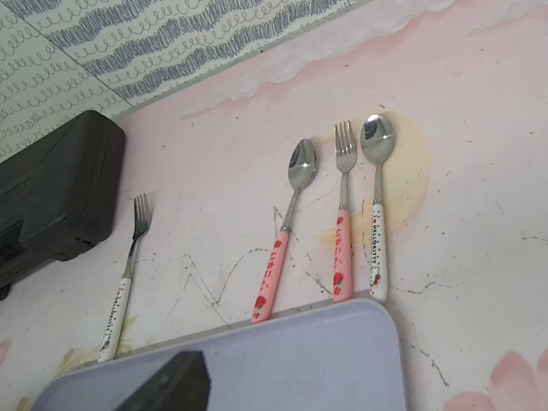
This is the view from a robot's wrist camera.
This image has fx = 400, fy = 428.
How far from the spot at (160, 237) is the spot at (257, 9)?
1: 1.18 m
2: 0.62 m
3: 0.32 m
3
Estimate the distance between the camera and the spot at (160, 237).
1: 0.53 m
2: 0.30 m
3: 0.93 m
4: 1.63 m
1
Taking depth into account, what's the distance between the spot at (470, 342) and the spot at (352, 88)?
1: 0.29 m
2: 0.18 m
1
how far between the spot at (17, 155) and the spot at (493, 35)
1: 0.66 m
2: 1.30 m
1
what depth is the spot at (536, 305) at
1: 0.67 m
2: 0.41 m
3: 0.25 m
3
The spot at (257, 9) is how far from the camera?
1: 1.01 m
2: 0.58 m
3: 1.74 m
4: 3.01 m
2
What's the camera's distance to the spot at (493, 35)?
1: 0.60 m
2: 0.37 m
2
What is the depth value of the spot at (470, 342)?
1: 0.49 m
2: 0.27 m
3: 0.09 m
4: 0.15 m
2
